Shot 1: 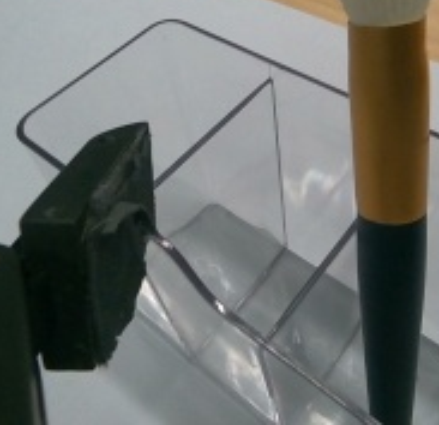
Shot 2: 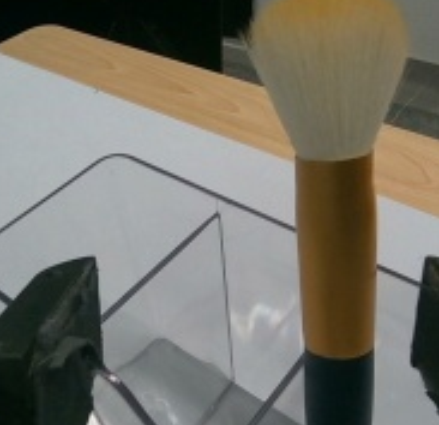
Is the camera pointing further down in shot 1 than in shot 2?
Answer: yes
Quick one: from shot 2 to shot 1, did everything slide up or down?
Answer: up
